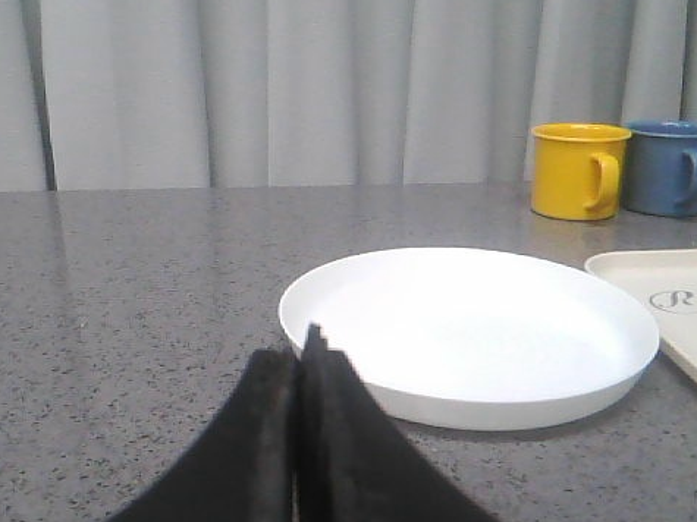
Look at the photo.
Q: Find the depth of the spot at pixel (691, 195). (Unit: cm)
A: 58.7
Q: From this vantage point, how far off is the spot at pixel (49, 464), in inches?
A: 11.1
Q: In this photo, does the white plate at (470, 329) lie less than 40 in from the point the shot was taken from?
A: Yep
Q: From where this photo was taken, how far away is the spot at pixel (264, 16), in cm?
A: 66.3
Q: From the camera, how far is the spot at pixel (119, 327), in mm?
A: 400
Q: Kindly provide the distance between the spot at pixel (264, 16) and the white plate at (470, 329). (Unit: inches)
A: 15.8
